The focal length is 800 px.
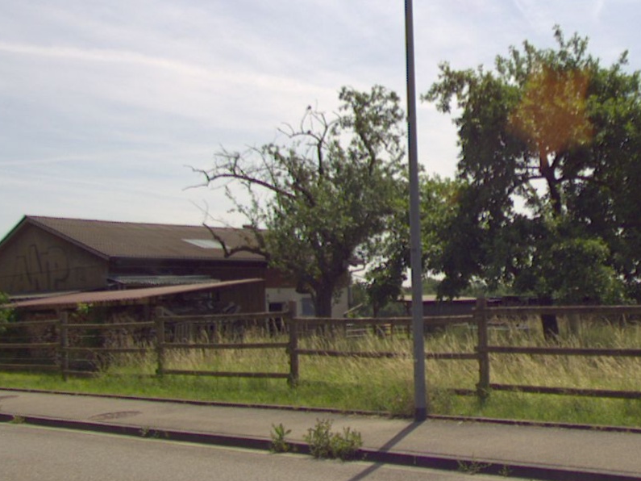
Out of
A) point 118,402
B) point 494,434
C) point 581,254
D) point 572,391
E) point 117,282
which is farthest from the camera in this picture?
point 117,282

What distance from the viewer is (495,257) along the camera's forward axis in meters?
18.2

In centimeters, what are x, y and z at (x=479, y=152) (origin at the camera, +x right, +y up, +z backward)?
(393, 212, -1973)

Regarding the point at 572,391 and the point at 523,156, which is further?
the point at 523,156

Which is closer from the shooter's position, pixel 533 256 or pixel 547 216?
pixel 533 256

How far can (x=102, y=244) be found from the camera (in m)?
38.9

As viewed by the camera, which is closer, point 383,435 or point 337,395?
point 383,435

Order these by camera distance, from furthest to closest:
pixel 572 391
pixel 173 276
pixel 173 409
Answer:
pixel 173 276
pixel 173 409
pixel 572 391

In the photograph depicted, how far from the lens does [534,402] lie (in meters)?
10.3

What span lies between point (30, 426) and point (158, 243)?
28619mm

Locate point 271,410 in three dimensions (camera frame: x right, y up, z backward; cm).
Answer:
(-71, -247, -1213)

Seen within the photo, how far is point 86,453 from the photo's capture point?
1026 centimetres

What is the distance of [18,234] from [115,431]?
33.7 metres

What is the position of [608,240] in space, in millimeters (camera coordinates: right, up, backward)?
(6837, 40, -18473)

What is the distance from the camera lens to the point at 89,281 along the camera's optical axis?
37673 millimetres

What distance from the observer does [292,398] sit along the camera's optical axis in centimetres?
1245

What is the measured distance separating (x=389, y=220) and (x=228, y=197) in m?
6.62

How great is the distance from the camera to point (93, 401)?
15.4 meters

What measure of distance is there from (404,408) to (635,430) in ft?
10.8

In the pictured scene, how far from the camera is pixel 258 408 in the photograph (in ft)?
40.5

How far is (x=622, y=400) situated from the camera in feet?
30.7

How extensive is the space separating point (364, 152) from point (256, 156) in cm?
701

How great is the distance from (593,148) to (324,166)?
12.2 meters
